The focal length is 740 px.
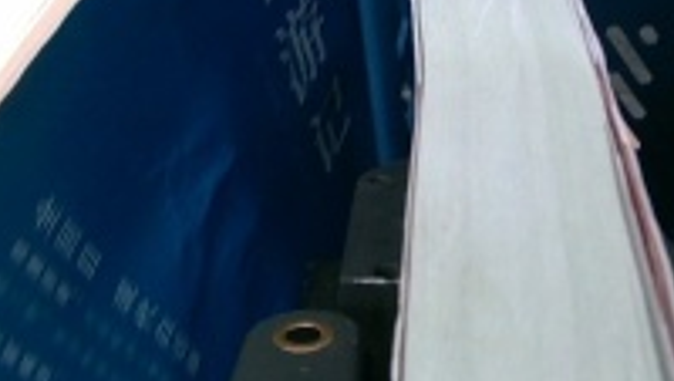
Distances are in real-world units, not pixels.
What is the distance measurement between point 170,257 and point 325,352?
0.269ft

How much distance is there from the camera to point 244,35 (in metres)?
0.162

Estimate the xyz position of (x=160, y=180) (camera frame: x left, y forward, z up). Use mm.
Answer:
(32, 141, 2)

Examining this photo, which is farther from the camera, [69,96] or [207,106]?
[207,106]

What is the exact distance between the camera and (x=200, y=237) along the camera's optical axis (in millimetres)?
155

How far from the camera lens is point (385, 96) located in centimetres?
12.5

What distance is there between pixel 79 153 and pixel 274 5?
2.77 inches

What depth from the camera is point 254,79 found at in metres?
0.171

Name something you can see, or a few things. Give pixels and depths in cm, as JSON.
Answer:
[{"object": "blue-covered book", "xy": [129, 224], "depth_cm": 13.4}]

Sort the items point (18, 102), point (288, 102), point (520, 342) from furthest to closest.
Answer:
point (288, 102)
point (18, 102)
point (520, 342)

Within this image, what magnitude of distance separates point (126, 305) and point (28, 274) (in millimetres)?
24

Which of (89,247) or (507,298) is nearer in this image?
(507,298)

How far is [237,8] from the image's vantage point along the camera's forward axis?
158 mm

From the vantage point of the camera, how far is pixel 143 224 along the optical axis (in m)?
0.137

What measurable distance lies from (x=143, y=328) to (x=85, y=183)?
31 mm

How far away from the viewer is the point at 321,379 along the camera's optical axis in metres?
0.065

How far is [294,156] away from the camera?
0.197m

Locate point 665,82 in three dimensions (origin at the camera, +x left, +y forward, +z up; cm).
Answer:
(-11.6, 24.6, 3.8)
